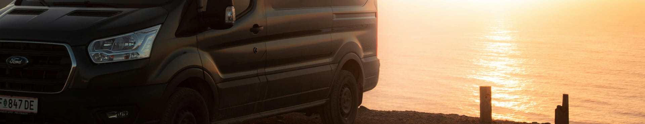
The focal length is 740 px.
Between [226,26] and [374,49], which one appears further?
[374,49]

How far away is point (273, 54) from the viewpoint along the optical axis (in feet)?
20.6

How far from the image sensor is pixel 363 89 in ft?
27.7

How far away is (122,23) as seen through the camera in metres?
4.78

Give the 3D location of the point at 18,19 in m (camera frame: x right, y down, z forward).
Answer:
(-2.06, -0.29, 5.00)

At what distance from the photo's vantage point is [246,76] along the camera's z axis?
5953 mm

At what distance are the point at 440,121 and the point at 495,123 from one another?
78cm

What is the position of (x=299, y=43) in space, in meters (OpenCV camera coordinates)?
(-0.21, -0.17, 6.66)

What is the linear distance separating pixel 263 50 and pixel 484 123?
499 centimetres

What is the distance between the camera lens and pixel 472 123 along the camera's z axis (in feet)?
33.1

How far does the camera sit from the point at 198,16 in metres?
5.26

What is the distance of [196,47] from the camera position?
5.25 meters

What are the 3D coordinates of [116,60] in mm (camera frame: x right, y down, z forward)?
(-1309, -7, 4664)

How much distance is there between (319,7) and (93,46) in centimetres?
290

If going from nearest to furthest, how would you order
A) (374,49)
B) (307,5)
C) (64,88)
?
(64,88), (307,5), (374,49)

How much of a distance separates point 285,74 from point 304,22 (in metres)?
0.56

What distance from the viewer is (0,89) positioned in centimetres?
476

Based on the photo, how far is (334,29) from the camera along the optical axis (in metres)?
7.44

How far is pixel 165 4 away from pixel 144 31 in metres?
0.42

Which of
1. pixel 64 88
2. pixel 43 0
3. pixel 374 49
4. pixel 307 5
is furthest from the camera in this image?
pixel 374 49

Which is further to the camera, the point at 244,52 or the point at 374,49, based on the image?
the point at 374,49

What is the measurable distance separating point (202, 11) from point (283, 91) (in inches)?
59.8

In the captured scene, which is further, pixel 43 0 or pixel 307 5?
pixel 307 5
